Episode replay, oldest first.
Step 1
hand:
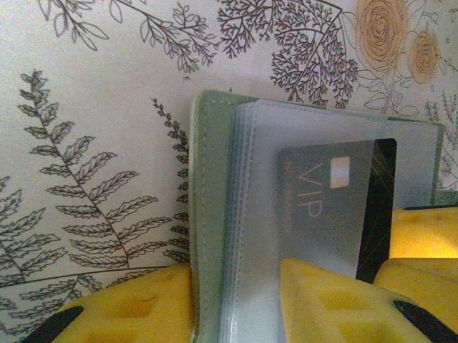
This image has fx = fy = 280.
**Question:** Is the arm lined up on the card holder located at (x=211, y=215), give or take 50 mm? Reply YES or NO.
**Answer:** YES

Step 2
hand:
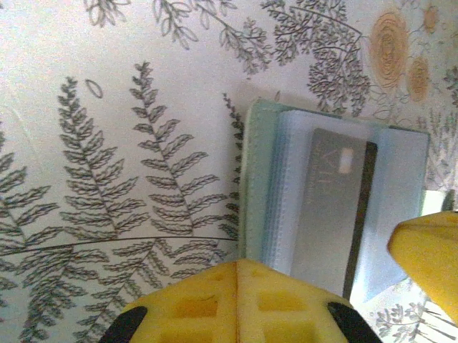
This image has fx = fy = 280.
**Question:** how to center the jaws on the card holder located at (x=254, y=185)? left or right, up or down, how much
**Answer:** Right 7 mm / up 22 mm

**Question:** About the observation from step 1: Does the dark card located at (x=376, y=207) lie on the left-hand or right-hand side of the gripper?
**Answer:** Right

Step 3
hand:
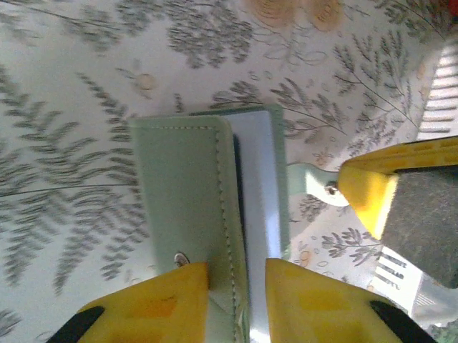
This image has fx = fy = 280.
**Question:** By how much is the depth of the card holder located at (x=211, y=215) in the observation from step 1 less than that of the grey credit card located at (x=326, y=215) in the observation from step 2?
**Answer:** 43 mm

